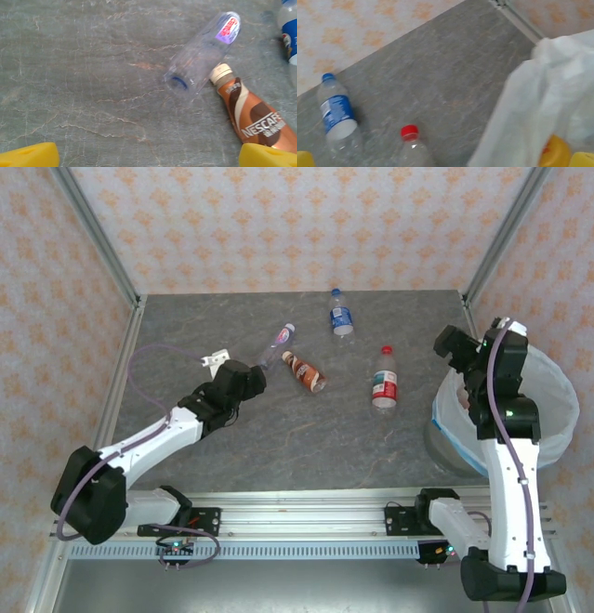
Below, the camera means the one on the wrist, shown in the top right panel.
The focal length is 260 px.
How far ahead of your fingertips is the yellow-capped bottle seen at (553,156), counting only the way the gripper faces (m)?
About 0.064 meters along the axis.
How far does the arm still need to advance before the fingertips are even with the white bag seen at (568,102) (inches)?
Looks like 2.4 inches.
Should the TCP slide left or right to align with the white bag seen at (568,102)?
Easy: right.
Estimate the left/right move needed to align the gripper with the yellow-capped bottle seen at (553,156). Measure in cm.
Something like 7.9 centimeters to the right.
